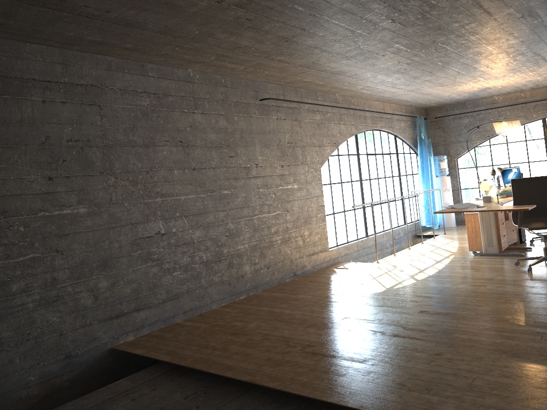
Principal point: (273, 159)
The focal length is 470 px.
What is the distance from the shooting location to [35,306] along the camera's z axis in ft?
11.6

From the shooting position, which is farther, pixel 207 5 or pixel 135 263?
pixel 135 263

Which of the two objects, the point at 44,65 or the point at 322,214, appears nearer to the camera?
the point at 44,65

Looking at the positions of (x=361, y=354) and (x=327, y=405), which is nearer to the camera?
(x=327, y=405)

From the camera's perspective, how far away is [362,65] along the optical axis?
5.59m

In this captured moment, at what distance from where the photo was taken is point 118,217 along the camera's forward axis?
13.6ft

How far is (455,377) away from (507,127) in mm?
5586

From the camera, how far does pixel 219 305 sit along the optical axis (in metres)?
4.96

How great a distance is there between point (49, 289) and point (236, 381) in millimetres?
1614

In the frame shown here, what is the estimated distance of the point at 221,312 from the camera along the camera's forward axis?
4731 mm

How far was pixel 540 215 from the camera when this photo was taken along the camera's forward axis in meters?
5.53

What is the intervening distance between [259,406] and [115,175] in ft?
7.60

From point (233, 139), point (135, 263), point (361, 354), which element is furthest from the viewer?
point (233, 139)

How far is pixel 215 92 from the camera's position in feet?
17.2

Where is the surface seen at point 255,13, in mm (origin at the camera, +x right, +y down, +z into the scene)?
(-134, -1096, 3534)

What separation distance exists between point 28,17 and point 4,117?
79cm

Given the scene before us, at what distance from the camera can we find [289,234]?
6.01 metres

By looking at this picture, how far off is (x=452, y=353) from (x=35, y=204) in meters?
3.18

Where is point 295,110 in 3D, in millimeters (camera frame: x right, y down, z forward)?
(302, -668, 6427)

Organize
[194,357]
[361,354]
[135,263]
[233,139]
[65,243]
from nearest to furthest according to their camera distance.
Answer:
[361,354] → [194,357] → [65,243] → [135,263] → [233,139]

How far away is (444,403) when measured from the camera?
247 cm

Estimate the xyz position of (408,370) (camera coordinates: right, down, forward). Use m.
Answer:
(0.83, 1.31, 2.92)

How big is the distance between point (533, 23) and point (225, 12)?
306 centimetres
